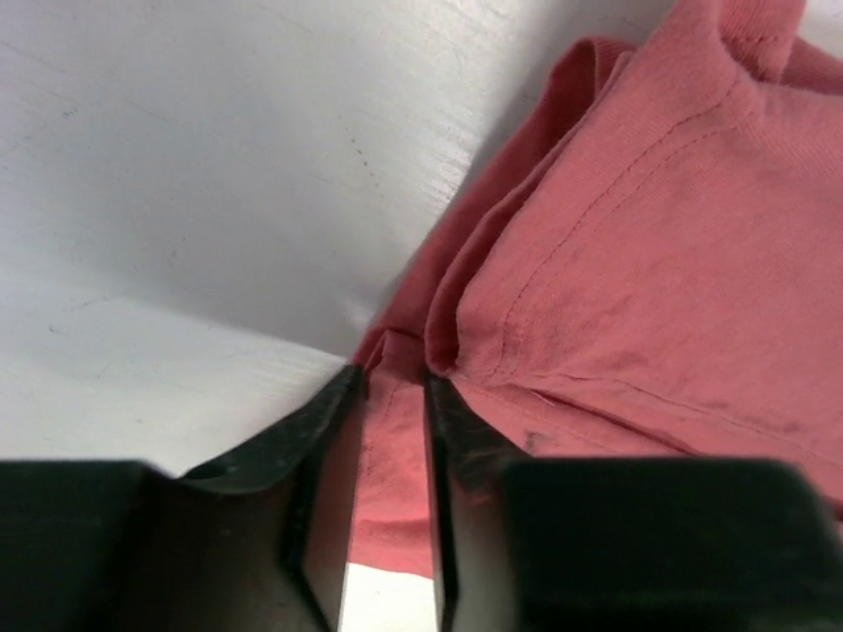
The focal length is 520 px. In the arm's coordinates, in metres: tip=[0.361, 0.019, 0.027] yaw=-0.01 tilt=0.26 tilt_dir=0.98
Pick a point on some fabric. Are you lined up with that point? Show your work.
Fabric: at (627, 292)
Spot straight below the gripper: (393, 379)
Gap right in the picture ≈ 0.067 m
Gap up in the picture ≈ 0.023 m
Picture right, in the arm's axes = (cos(yaw), sin(yaw)) = (cos(-0.01), sin(-0.01)) = (1.000, -0.010)
Picture up, in the arm's axes = (-sin(yaw), cos(yaw)) = (0.010, 1.000)
Move = gap right × picture right + gap up × picture up = 0.067 × (1.000, -0.010) + 0.023 × (0.010, 1.000) = (0.067, 0.022) m
Target = tip + move = (0.361, 0.019) + (0.067, 0.022) = (0.428, 0.041) m
Length of the move = √(0.067² + 0.022²) = 0.071 m
Lined up (within 0.02 m)? 0.071 ≥ 0.02, so no
